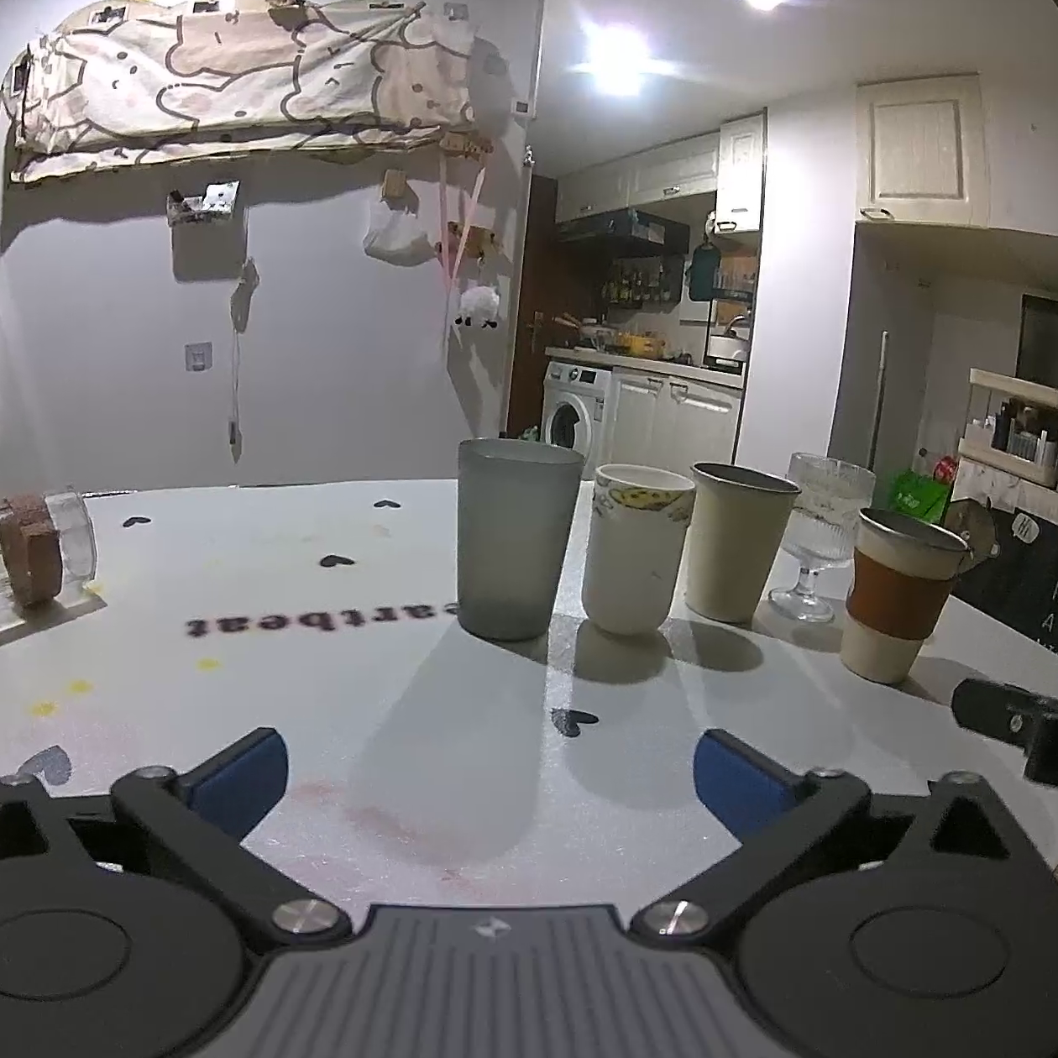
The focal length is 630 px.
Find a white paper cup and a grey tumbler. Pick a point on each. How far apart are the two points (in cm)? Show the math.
White paper cup: at (643, 508), depth: about 35.7 cm
Grey tumbler: at (517, 489), depth: about 34.3 cm
Offset across the image: about 7.5 cm
Depth offset = 35.7 - 34.3 = 1.4 cm
Distance = sqrt(offset across the image^2 + depth offset^2) = sqrt(7.5^2 + 1.4^2) = 7.6 cm
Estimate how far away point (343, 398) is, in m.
1.23
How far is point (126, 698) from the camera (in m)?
0.28
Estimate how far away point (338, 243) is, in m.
1.09
